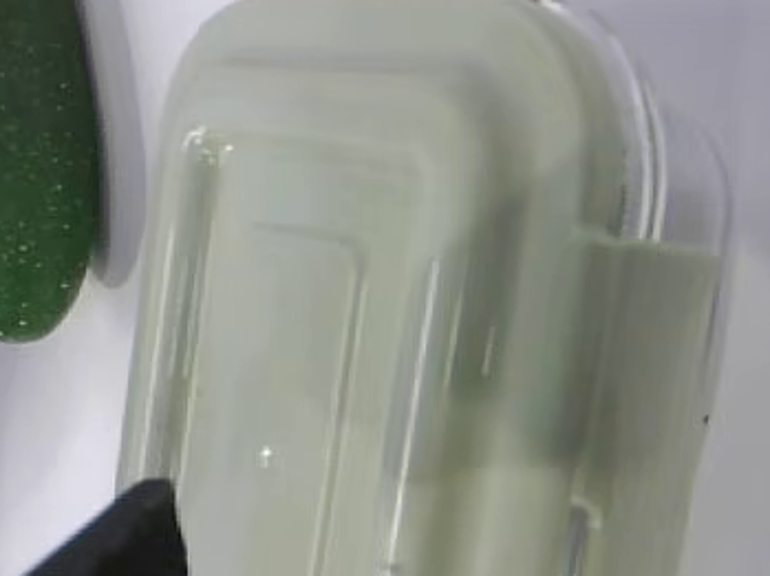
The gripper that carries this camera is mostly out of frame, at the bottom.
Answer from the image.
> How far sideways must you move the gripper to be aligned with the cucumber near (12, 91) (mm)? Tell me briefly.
That's 123 millimeters to the left.
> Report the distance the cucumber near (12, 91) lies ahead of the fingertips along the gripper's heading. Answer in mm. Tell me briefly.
202 millimeters.
